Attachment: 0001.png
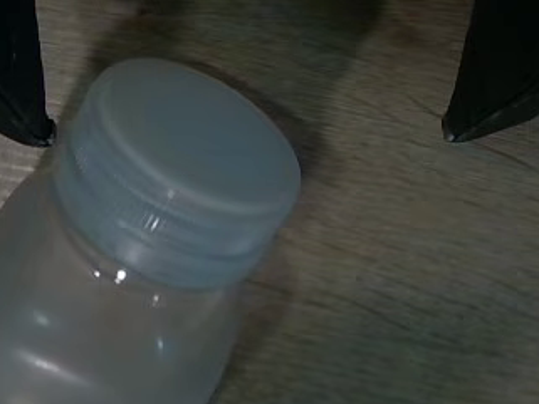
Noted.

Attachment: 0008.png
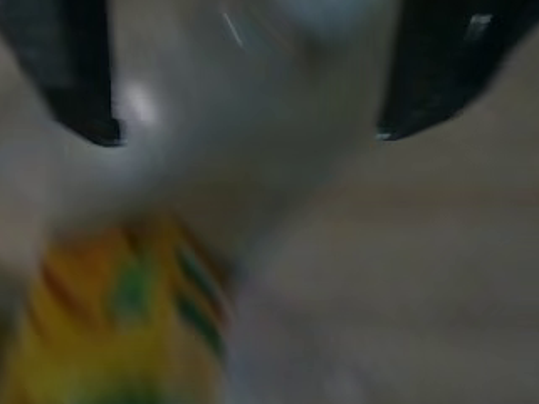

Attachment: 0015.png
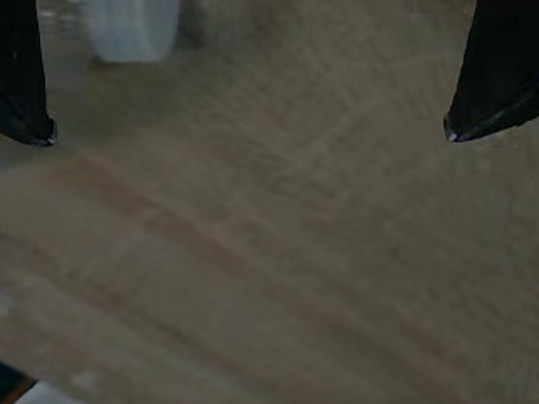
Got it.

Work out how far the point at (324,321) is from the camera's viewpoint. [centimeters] 35.7cm
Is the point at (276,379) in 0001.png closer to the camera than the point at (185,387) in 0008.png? yes
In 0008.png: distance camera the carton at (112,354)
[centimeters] 24.9cm
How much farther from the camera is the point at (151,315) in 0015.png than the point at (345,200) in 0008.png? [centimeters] 12.0cm
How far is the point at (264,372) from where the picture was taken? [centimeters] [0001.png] 17.4cm
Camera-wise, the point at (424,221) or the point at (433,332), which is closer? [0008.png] the point at (424,221)
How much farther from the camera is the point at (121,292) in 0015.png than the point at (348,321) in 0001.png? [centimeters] 22.0cm
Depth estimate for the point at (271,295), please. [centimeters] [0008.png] 32.5cm
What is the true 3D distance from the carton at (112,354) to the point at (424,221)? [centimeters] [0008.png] 13.4cm
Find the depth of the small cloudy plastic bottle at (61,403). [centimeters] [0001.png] 11.0cm
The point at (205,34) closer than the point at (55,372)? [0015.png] yes
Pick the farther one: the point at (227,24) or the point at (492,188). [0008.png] the point at (492,188)
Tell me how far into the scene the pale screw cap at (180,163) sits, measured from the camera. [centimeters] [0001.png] 11.1cm
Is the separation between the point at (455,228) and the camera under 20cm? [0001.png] yes
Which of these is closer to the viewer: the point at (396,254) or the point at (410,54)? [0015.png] the point at (410,54)
